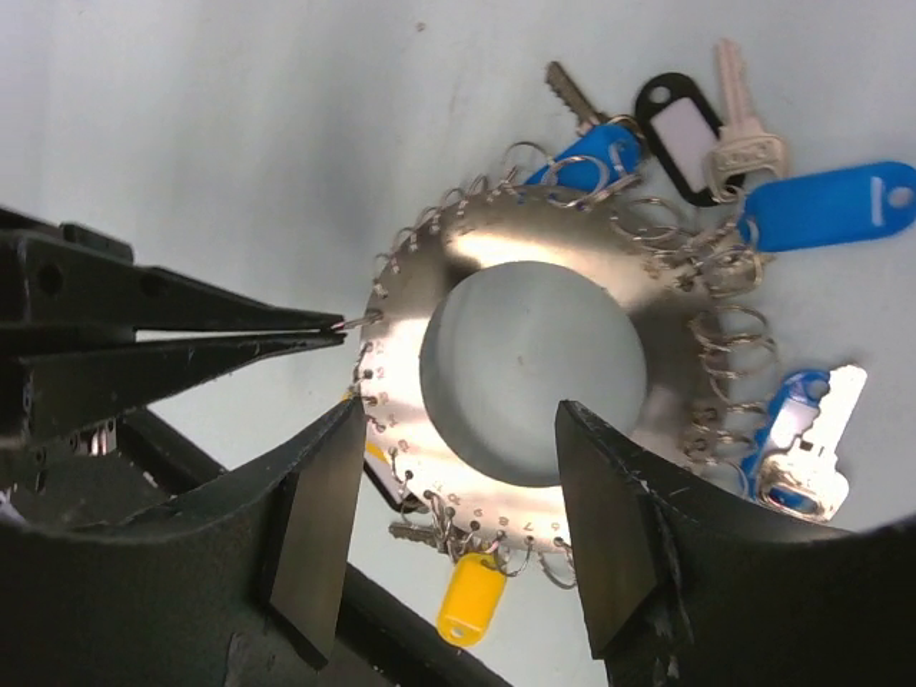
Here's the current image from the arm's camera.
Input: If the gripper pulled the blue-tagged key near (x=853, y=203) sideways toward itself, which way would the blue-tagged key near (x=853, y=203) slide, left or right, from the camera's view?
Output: Left
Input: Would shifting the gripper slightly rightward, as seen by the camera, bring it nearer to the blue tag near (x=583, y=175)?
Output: Yes
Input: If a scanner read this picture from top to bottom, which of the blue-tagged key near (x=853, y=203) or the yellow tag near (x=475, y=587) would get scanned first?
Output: The blue-tagged key
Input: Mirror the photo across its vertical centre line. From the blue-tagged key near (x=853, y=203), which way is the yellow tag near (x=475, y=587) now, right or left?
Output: Right
